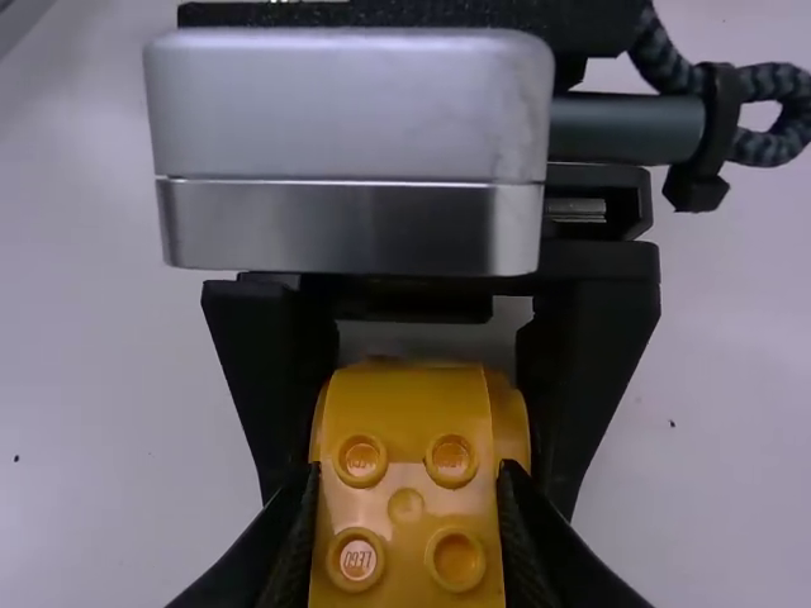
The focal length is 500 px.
What's the distance between the gripper's fingertips and the studs seen at (451,460)? Reply in plain English. Estimated at 11 mm.
